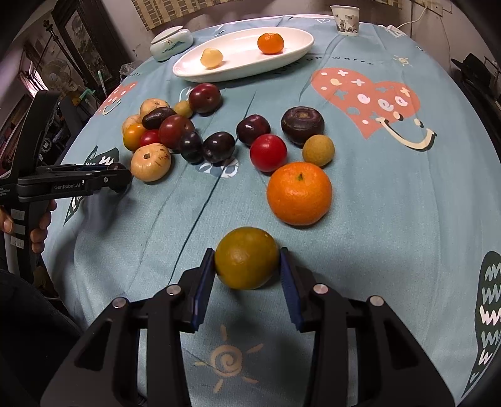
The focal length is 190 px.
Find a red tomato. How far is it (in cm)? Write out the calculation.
Pixel: (268, 152)
Opposite edges: (252, 164), (283, 141)
Apparent span = √((283 − 252)² + (164 − 141)²) = 39 px
True span ≈ 3.0 cm
Depth = focal length × true span / apparent span = 190 × 3.0 / 39 = 14.6 cm
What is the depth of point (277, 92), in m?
0.204
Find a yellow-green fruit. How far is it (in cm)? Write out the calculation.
Pixel: (247, 257)
Opposite edges: (214, 258), (279, 258)
Apparent span = 279 − 214 = 65 px
True span ≈ 3.7 cm
Depth = focal length × true span / apparent span = 190 × 3.7 / 65 = 10.8 cm
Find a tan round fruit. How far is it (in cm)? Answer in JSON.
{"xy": [318, 150], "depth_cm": 13.8}
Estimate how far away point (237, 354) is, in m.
0.101
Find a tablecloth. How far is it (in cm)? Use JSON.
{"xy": [391, 194], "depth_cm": 12.5}
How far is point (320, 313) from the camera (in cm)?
6.5
